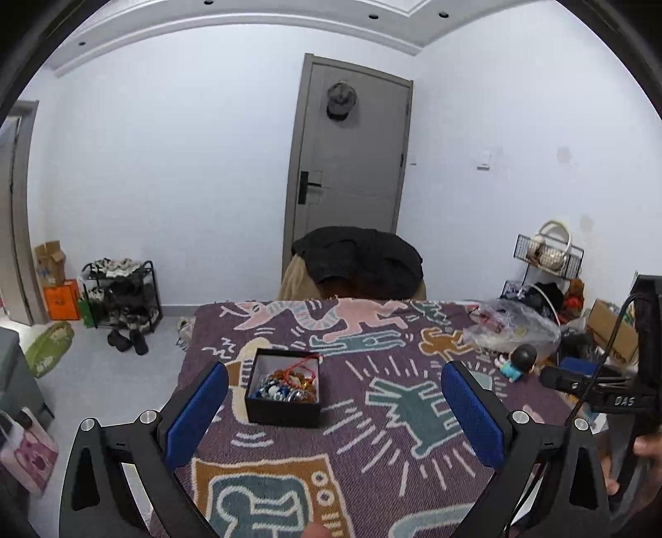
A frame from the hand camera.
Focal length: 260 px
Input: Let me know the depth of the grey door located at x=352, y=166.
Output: 1711 mm
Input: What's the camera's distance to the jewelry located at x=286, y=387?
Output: 372 mm
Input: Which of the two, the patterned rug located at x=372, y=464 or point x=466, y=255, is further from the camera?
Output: Point x=466, y=255
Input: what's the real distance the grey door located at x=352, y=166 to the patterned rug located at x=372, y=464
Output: 1821 mm
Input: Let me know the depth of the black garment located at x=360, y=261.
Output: 899 mm
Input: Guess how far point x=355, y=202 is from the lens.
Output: 1835 mm
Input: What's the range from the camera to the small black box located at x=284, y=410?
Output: 312 mm
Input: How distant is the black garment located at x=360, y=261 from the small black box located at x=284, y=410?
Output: 661 mm
